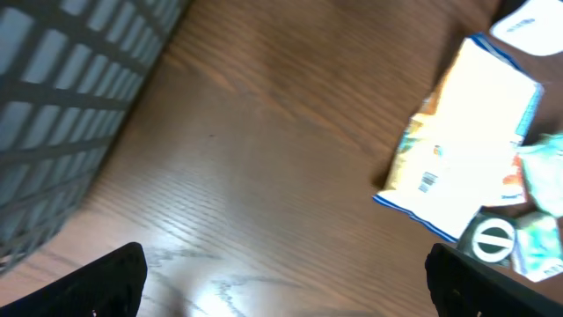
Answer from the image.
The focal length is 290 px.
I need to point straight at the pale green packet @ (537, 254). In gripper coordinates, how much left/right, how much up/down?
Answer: 12.5 in to the right, 7.5 in down
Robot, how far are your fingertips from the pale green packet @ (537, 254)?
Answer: 16.5 in
